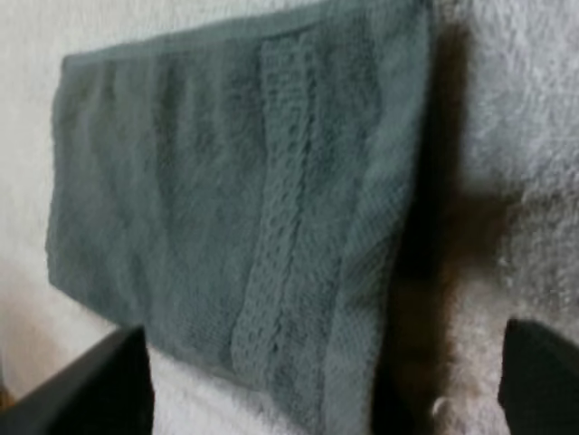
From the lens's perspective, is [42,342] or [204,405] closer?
[204,405]

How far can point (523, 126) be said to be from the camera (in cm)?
16.8

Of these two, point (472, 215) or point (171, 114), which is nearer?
point (472, 215)

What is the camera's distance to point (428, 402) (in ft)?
0.684

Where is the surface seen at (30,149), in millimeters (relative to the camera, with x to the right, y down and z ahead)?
(-234, -67, 489)

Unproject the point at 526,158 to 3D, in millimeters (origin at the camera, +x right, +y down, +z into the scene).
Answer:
(70, -21, 169)

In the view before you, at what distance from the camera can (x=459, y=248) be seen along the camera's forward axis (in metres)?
0.186

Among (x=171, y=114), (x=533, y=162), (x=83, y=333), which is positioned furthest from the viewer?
(x=83, y=333)

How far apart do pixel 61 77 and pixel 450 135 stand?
30.7 cm

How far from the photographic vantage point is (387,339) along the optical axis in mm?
215

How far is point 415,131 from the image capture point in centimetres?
17.6

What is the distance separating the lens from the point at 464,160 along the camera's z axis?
0.589 ft

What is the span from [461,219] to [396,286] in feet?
0.127

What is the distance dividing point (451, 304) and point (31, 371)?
557 millimetres

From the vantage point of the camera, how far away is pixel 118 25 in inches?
13.20

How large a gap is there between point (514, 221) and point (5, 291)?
1.983 feet

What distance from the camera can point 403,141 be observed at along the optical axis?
0.583 feet

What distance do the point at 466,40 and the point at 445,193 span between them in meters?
0.049

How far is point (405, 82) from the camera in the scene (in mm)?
177

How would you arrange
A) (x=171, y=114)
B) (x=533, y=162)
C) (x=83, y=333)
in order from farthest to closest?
(x=83, y=333), (x=171, y=114), (x=533, y=162)

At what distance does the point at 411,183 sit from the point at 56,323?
0.439 m

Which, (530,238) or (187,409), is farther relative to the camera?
(187,409)

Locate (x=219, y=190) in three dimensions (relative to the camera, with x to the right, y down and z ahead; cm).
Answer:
(-3.5, -1.6, 25.1)
